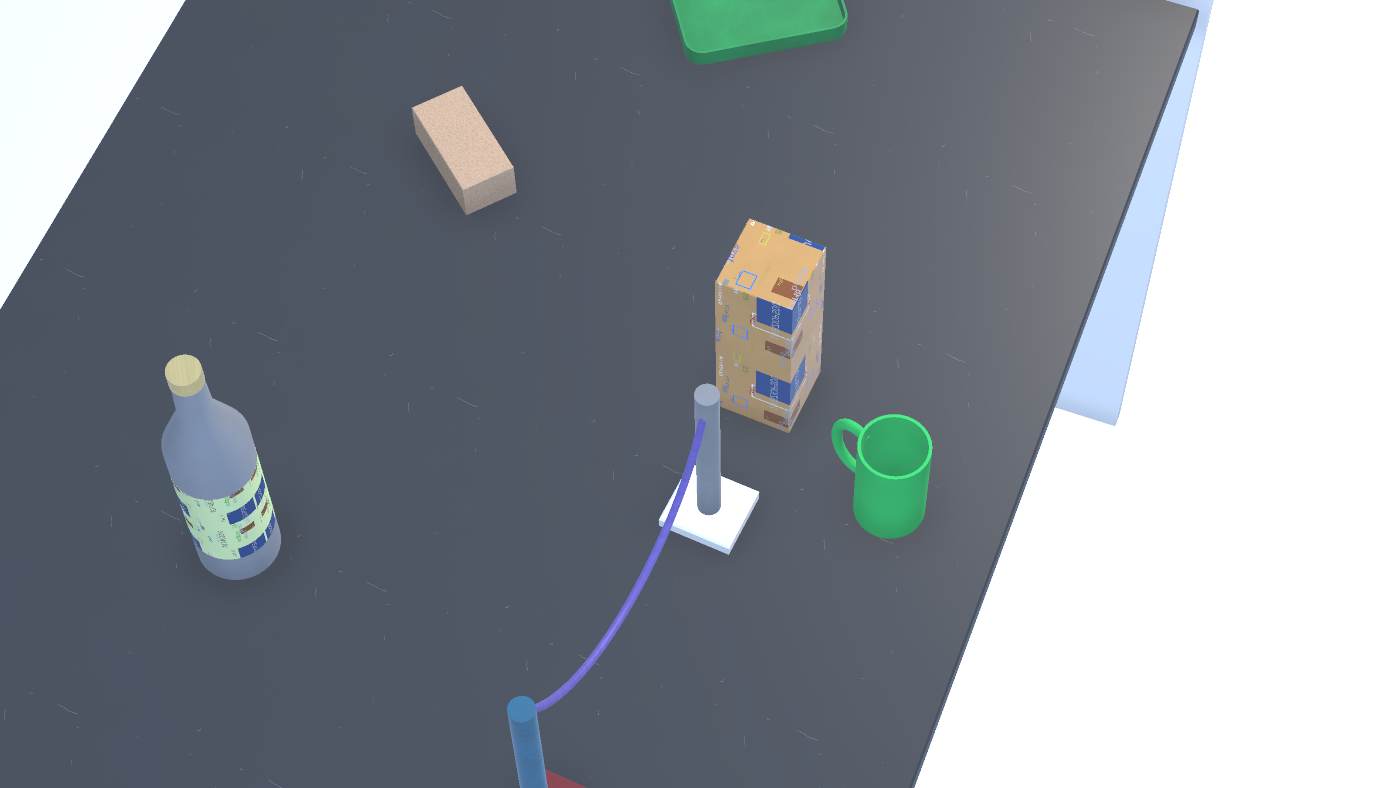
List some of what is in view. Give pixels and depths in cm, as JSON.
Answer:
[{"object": "box", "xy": [464, 150], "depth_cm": 274.2}, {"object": "mug", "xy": [887, 472], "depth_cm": 259.4}]

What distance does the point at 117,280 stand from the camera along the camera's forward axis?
8.934 feet

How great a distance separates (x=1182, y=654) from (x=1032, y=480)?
11.50 inches

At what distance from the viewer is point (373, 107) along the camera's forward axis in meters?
2.824

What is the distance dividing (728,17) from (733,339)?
47.7 centimetres

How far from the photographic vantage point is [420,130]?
2779 millimetres

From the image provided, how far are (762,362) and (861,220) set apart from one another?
10.58 inches

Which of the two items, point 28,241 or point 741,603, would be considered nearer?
point 741,603

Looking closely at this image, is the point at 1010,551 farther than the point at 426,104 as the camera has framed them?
Yes

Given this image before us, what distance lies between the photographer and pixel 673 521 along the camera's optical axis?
8.047 feet

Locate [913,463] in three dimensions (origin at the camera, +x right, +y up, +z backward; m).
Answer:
(0.192, -0.063, -2.562)

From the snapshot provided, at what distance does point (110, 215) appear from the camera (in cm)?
276.2

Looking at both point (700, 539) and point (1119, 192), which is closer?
point (700, 539)

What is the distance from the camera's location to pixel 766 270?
246.8 cm

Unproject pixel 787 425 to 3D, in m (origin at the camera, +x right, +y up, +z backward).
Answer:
(0.080, -0.029, -2.616)

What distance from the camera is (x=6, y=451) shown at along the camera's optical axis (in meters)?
2.628

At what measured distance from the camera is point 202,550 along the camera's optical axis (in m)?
2.526

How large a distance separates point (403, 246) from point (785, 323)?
45.7cm
